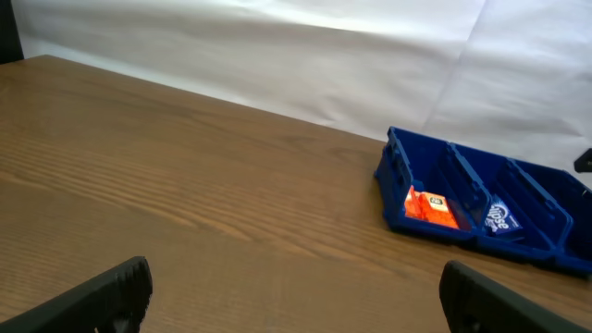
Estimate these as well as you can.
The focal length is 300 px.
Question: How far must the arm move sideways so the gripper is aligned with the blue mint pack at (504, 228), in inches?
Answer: Right by 10.1 inches

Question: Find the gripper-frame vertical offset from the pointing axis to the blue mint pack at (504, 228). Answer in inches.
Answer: Down by 6.4 inches

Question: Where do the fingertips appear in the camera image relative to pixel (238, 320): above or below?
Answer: Above

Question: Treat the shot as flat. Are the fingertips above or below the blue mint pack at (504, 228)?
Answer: Below

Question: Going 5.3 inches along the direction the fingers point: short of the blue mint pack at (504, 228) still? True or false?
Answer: True

